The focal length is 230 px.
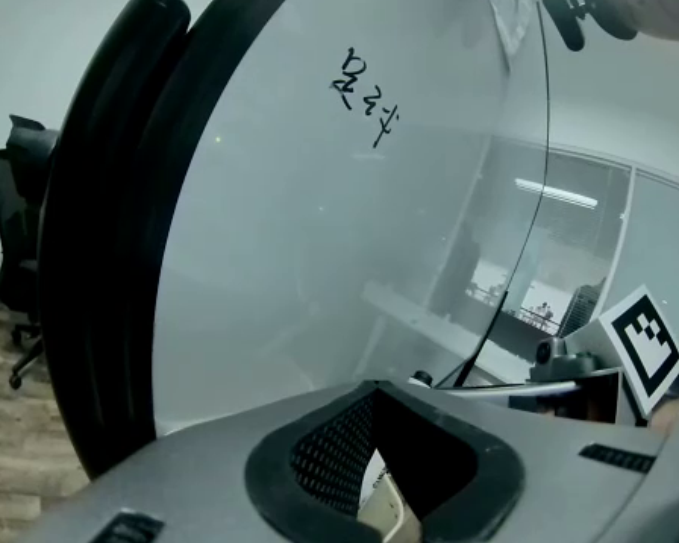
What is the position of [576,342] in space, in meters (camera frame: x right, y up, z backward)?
(0.169, -0.053, -0.110)

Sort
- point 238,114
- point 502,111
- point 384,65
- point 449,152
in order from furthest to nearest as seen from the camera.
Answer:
point 502,111
point 449,152
point 384,65
point 238,114

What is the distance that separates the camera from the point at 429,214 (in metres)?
0.176

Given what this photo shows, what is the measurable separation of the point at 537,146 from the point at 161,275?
2.514ft

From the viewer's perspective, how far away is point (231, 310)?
0.095m

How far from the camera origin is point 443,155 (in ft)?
0.516

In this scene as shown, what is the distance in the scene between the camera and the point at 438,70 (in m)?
0.116

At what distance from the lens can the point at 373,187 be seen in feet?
0.404

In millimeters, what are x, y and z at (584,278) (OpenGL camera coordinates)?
(1633, -52, -1032)

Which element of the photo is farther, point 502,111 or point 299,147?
point 502,111

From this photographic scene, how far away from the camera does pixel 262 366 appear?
0.121 meters

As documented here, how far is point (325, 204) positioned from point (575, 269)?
6.161 ft

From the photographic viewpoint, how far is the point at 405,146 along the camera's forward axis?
0.127 meters

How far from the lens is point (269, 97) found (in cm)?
7.1

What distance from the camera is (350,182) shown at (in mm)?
112

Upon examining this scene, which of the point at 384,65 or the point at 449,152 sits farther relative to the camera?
the point at 449,152

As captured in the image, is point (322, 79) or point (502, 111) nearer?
point (322, 79)

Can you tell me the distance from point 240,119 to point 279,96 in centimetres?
1.8

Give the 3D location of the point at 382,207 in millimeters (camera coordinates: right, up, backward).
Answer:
(26, 40, -134)

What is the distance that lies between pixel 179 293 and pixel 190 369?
0.037 metres

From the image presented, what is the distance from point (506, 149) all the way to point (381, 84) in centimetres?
29.1

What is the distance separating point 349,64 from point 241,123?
2.27 inches

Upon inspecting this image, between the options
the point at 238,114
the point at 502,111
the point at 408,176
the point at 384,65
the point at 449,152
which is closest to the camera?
the point at 238,114
